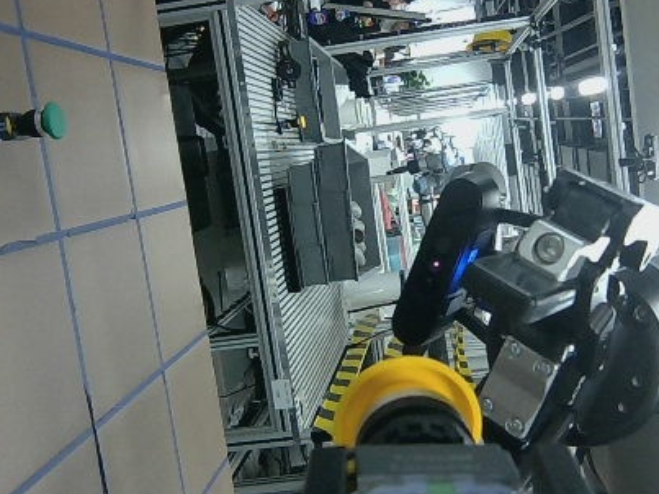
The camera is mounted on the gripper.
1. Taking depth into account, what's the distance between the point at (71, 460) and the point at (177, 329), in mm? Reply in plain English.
The Euclidean distance from the point at (71, 460) to the point at (177, 329) measures 398 mm.
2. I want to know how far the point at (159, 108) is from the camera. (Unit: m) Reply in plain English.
The distance from the camera to the point at (159, 108) is 1.312 m.
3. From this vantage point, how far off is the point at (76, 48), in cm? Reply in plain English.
From where the picture was taken, the point at (76, 48) is about 103.2 cm away.
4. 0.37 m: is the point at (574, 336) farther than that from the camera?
no
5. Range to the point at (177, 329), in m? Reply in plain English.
Looking through the camera, the point at (177, 329) is about 1.278 m away.
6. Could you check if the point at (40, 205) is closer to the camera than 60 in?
yes
